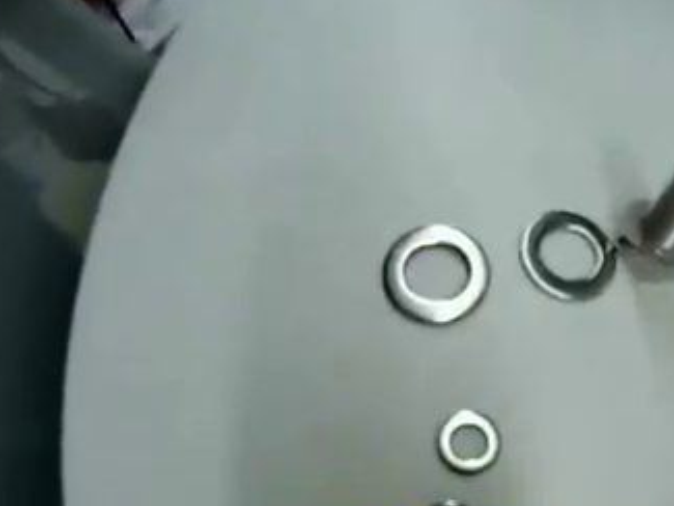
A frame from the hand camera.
**Question:** From point (x=451, y=5), how far is point (x=200, y=397) in millimeters? No need to be exact.
**Answer:** ~244 millimetres

**Question:** Not the pixel distance, the real one: how far is point (x=353, y=264) from point (x=378, y=411) in millimeters? No need to be exact.
**Answer:** ~52 millimetres

**Question:** Guess how far point (x=473, y=266) is from the lens. I need it in millimeters. No need to be exact.
**Answer:** ~142 millimetres

**Question:** How far does the camera sit from point (x=353, y=264) in millimeters? No need to be exact.
**Answer:** ~153 millimetres

